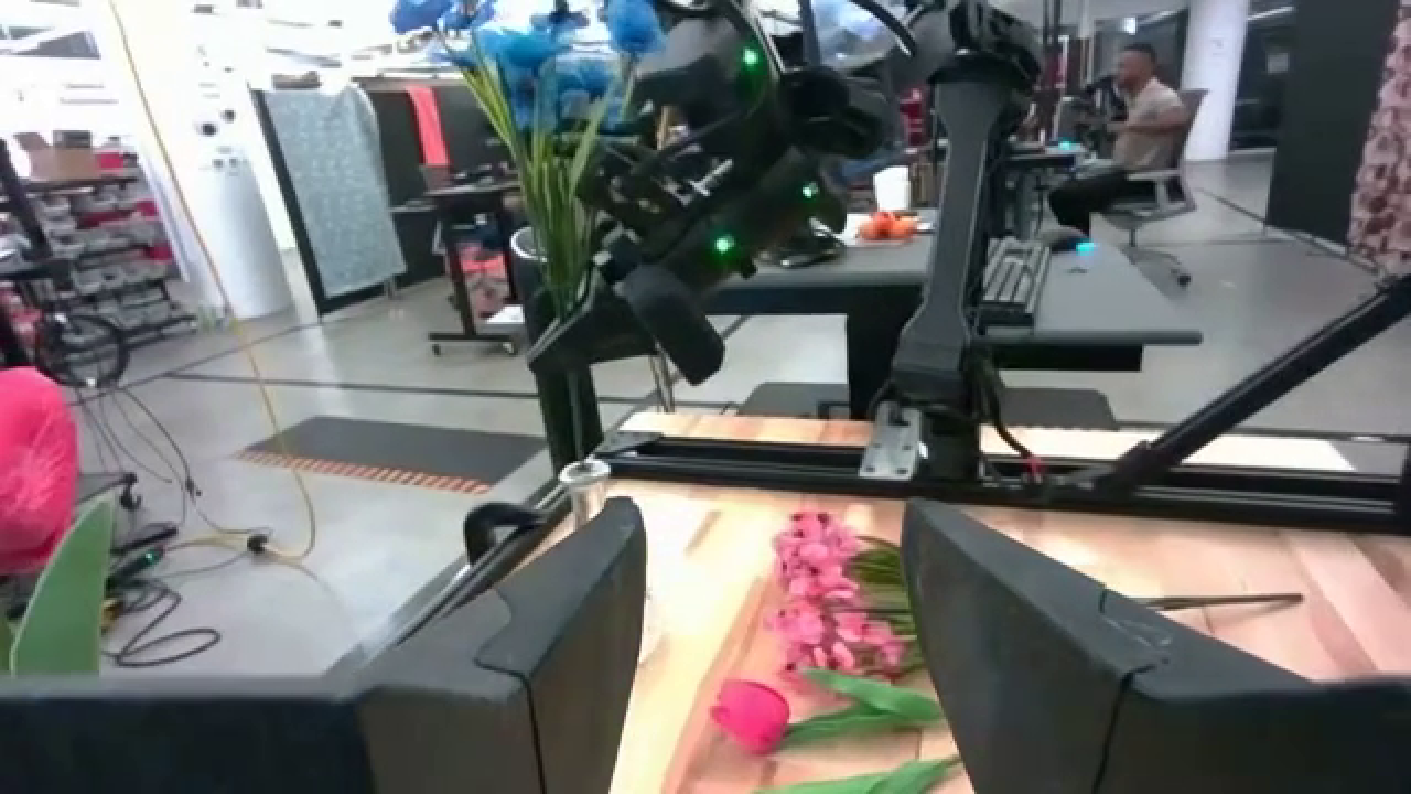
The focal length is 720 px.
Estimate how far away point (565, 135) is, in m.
0.377
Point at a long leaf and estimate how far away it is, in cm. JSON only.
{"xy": [56, 649], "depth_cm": 15.7}
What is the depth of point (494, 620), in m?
0.068
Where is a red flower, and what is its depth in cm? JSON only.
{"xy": [752, 706], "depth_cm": 42.1}
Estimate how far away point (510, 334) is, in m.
4.103
